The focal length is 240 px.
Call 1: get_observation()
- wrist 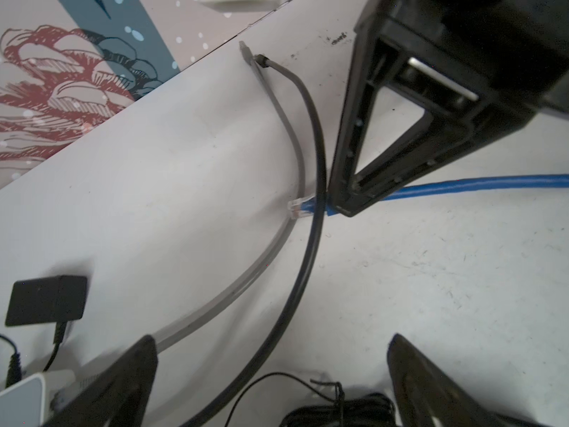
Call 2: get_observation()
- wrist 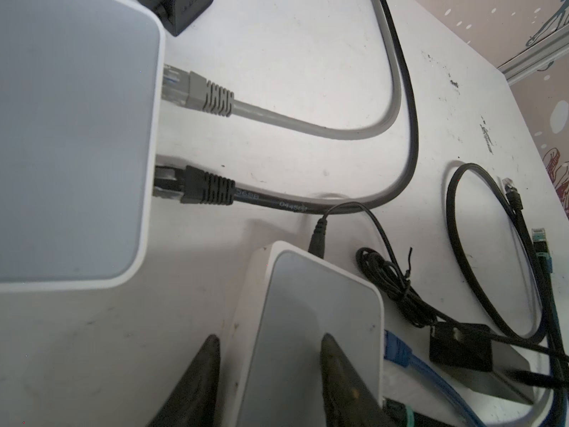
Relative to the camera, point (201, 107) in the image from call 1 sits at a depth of 303 mm.
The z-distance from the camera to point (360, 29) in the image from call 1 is 88 mm.
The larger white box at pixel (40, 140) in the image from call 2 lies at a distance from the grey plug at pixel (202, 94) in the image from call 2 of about 62 mm.
